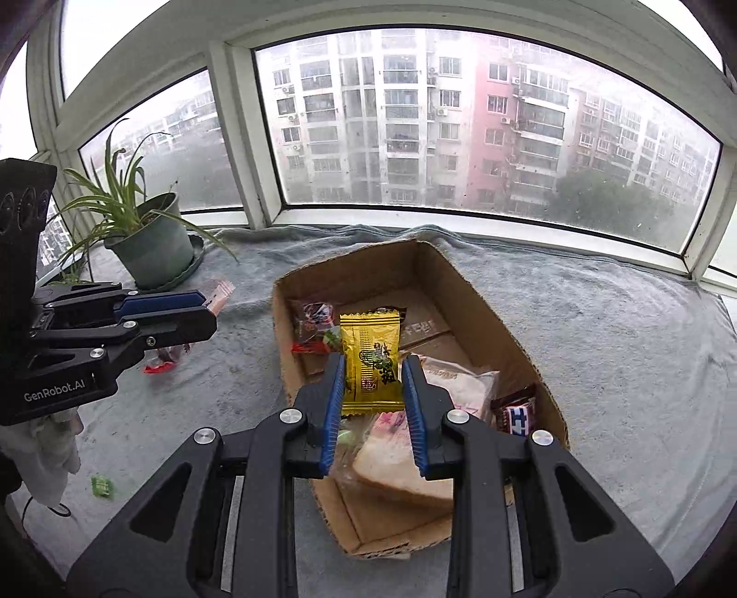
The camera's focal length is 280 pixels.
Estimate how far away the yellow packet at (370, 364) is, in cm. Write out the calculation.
Actual size ≈ 4.4 cm
Edges: (368, 313), (373, 412)
Size in the image = √((373 − 368)² + (412 − 313)²) = 99 px
Distance = focal length × actual size / size in the image = 280 × 4.4 / 99 = 12.4 cm
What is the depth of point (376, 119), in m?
0.338
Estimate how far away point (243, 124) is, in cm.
32.3
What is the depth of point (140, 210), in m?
0.349
